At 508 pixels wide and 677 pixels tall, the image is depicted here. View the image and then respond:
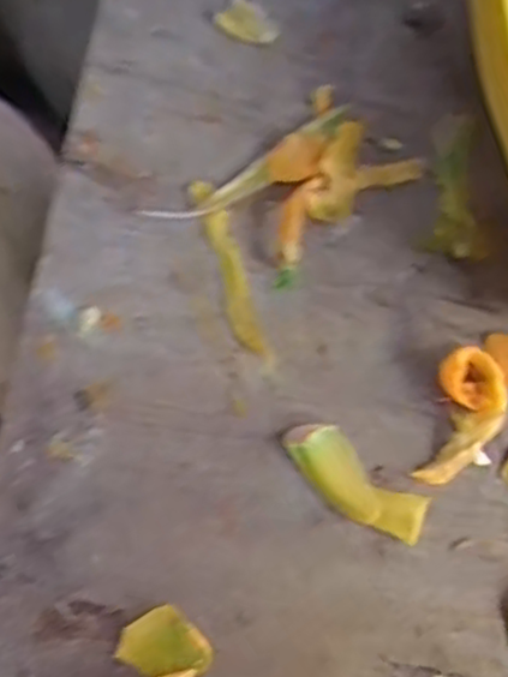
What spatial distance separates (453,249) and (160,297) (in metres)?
0.158

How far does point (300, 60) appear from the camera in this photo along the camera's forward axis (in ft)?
1.728

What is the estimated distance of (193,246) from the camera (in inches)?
18.69

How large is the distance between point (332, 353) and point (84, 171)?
161mm

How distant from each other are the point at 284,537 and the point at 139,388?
102mm

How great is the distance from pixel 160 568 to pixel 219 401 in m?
0.088

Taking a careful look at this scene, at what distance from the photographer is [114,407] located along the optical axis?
0.435 m

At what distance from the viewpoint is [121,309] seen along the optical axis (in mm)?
457

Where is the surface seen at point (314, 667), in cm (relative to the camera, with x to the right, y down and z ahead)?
(2.9, 15.5, 40.2)

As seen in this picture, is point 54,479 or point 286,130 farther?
point 286,130

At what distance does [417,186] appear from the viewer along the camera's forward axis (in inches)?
19.86

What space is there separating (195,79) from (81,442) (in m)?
0.207

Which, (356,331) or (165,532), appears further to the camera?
(356,331)

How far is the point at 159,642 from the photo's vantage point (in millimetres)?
393

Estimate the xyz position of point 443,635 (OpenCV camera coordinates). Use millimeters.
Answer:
(93, 144, 418)

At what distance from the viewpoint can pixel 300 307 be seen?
47.6 cm

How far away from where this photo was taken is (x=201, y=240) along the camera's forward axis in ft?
1.563

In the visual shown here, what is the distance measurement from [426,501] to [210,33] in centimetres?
27.8

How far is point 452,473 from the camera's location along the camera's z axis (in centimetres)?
44.9

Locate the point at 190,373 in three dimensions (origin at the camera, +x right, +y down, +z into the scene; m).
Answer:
(-0.032, 0.018, 0.445)

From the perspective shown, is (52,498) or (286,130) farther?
(286,130)
